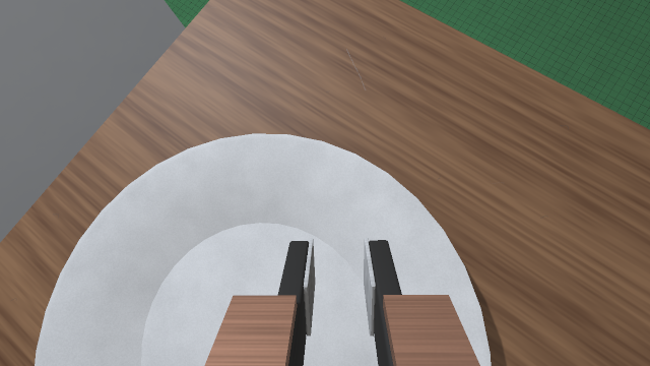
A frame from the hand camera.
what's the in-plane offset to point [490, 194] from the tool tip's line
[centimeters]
Right: 8.1 cm, then up: 0.2 cm.

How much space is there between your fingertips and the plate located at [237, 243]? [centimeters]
7.8 cm.

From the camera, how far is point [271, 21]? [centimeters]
22.2 cm.

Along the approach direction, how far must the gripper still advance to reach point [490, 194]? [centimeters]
5.9 cm.

